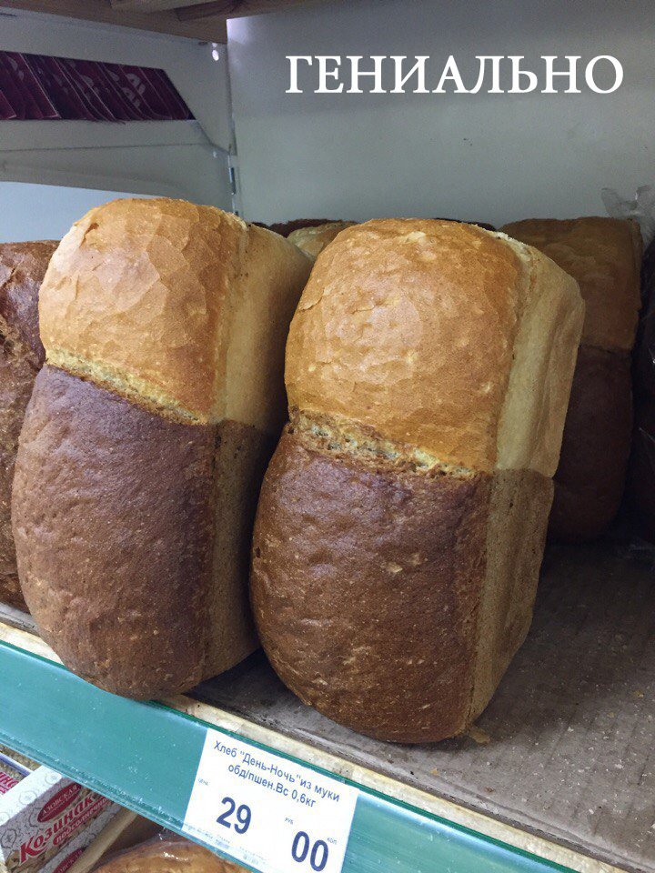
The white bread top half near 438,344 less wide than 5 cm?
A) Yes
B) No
B)

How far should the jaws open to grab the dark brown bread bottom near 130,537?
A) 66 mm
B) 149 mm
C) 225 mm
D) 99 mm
D)

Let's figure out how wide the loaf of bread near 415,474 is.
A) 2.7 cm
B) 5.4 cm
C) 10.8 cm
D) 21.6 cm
C)

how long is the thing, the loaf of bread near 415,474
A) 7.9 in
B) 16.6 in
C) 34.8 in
A)

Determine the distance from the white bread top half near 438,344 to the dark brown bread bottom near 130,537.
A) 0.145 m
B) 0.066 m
A)

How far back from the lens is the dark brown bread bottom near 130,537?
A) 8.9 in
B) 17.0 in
B)

